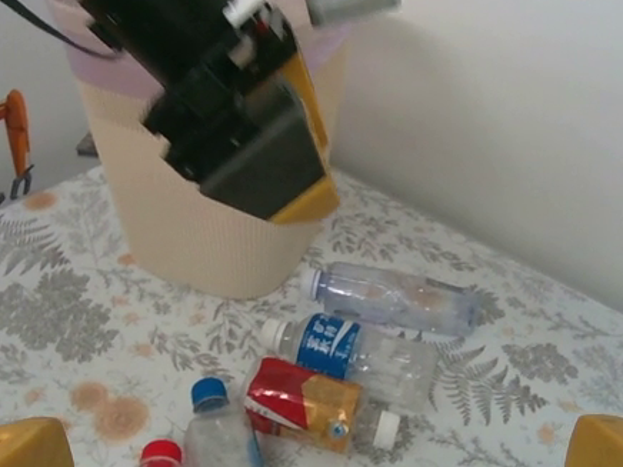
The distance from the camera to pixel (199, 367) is 55 centimetres.
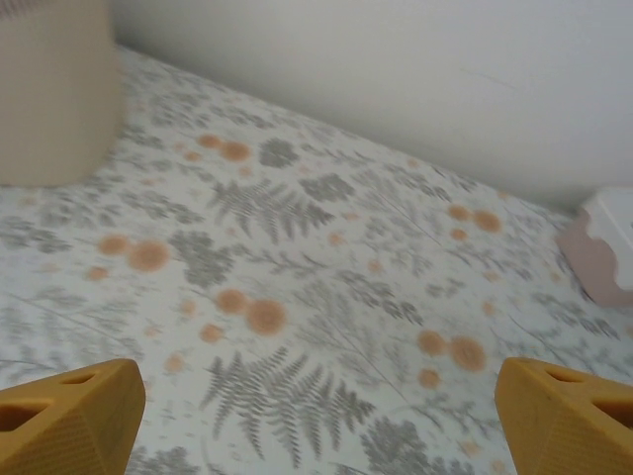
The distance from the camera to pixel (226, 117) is 58 centimetres.
